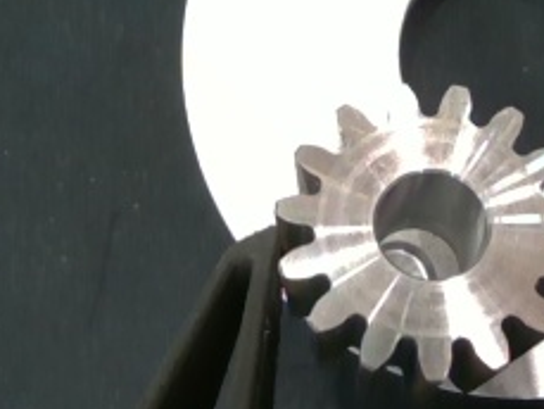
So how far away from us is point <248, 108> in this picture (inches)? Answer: 6.2 inches
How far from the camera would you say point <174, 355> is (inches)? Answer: 3.5 inches
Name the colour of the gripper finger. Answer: The gripper finger is black.
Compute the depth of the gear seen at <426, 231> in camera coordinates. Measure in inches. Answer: 4.8 inches
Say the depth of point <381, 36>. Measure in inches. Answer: 6.2 inches
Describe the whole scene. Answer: A shiny metal gear with a round hole through its centre sits at the right, in front of a bright white curved shape. A black gripper finger reaches in from the bottom towards the gear's teeth. The surface behind them is dark.
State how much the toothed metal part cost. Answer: I can't tell what it cost from the photo.
